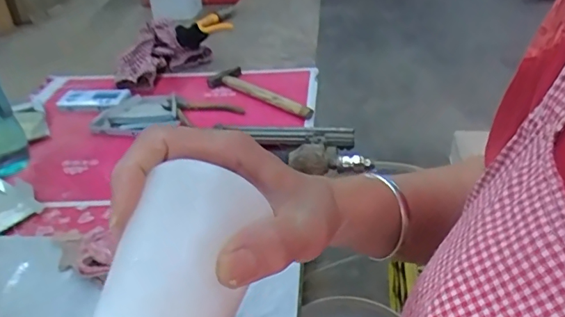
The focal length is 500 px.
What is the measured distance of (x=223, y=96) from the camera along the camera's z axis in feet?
3.00

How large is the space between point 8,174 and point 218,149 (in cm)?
64.0

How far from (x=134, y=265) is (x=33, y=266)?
1.388 ft

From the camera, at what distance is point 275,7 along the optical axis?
1.37m

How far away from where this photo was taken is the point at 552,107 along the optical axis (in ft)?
0.77

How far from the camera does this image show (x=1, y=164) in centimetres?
76.8

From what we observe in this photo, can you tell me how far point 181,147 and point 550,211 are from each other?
0.16m

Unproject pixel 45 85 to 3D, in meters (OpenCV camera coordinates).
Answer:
(-0.476, -0.148, 0.997)

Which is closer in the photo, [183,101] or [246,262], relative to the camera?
[246,262]

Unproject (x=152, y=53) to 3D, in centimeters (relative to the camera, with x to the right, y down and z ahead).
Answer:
(-27.6, -22.3, 105.4)

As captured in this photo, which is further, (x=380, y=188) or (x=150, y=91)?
(x=150, y=91)

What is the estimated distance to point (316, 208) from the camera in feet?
0.83

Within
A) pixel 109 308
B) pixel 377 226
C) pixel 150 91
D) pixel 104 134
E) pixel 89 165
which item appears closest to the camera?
pixel 109 308

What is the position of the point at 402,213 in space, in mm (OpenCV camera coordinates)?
(80, 37, 331)

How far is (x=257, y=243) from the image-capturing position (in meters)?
0.21

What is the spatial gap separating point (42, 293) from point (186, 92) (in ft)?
1.60

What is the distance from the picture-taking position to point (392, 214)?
1.068ft

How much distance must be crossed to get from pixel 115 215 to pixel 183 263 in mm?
40

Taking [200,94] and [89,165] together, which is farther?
[200,94]

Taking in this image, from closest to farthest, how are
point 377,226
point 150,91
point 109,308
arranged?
point 109,308, point 377,226, point 150,91

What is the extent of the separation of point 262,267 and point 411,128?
7.083 ft

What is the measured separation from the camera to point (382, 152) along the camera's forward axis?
2109mm

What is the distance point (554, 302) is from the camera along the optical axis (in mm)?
181
